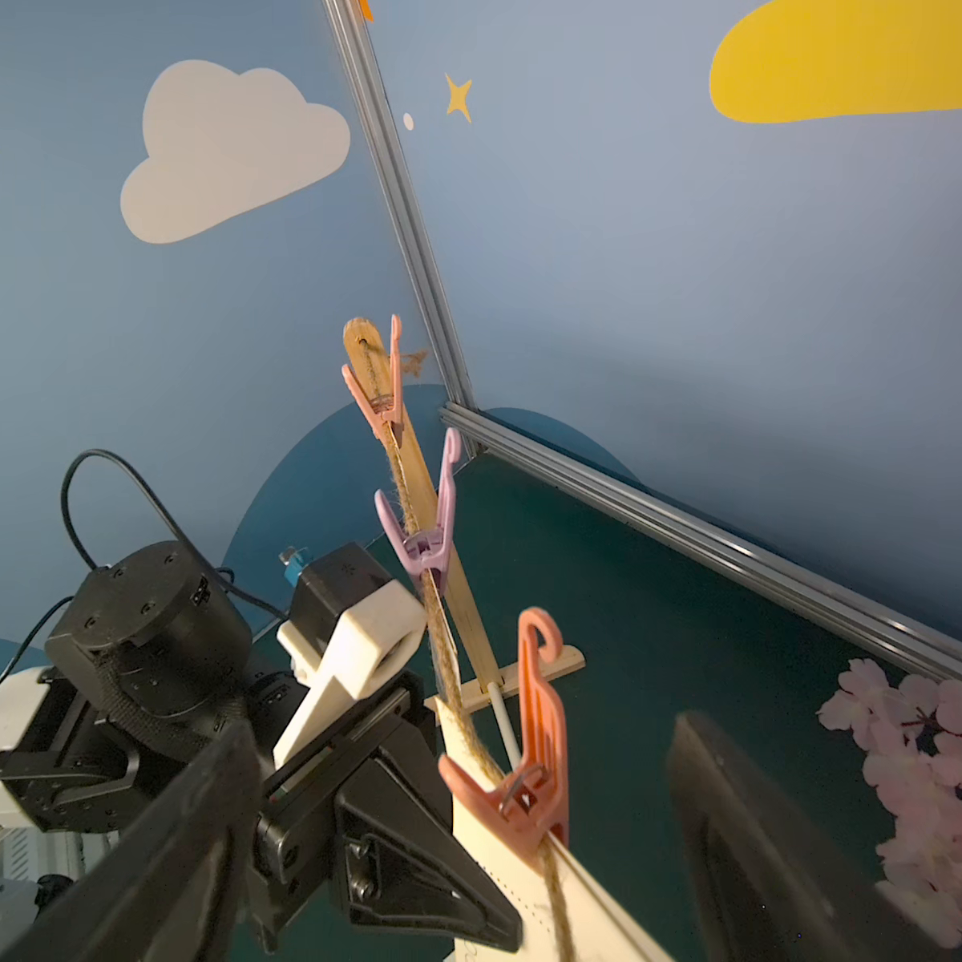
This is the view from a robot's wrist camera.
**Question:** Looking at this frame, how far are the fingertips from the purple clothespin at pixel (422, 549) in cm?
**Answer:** 13.4 cm.

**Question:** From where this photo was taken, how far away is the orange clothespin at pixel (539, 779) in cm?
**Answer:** 15.3 cm.

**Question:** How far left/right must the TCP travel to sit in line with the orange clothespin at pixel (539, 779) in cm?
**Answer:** Right: 2.4 cm.

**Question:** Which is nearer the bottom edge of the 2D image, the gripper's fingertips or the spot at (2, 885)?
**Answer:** The spot at (2, 885).

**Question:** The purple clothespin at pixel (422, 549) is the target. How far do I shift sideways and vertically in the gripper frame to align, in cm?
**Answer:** Left: 1.4 cm and down: 4.8 cm.

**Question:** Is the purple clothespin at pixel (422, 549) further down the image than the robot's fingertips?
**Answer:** No.

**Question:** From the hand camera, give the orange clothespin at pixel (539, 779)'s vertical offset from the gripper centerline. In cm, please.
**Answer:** Down: 5.8 cm.

